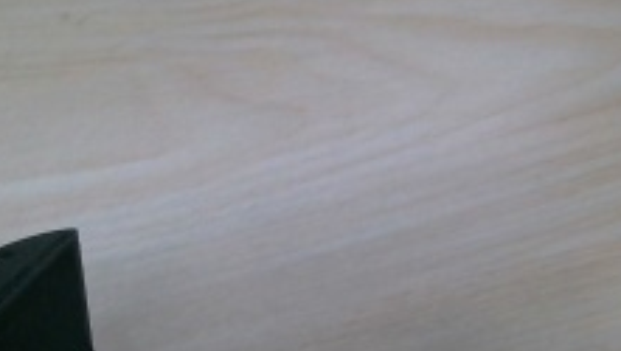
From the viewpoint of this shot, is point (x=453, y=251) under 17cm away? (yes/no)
yes

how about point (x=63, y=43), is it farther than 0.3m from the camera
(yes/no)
no

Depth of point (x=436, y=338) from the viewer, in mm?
119mm

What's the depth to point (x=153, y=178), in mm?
132mm

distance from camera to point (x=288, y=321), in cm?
11.8cm

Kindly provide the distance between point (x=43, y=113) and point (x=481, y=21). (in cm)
11.0cm

